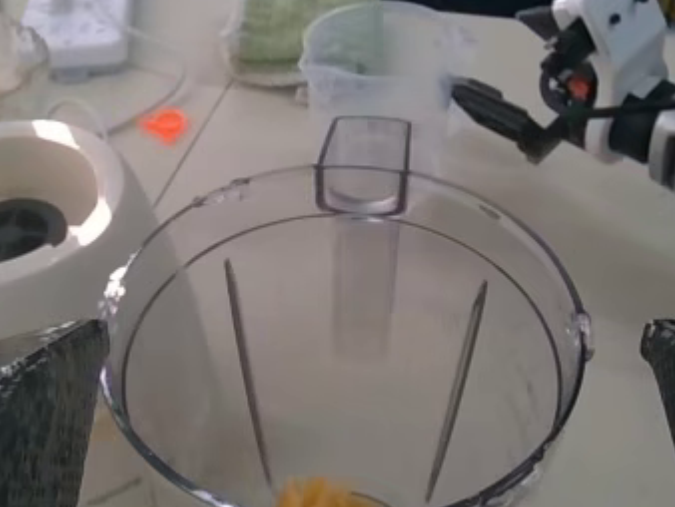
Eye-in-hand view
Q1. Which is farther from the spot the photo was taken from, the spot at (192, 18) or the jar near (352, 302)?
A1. the spot at (192, 18)

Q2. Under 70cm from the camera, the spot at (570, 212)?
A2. yep

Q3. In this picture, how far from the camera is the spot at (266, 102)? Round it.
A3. roughly 63cm

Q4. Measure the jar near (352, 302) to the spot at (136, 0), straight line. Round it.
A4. roughly 56cm

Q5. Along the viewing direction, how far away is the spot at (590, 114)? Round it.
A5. roughly 45cm

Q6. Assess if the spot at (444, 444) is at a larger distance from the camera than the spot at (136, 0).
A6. nope

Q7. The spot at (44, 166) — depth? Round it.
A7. roughly 32cm

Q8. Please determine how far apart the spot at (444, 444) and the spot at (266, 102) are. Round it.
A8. roughly 39cm

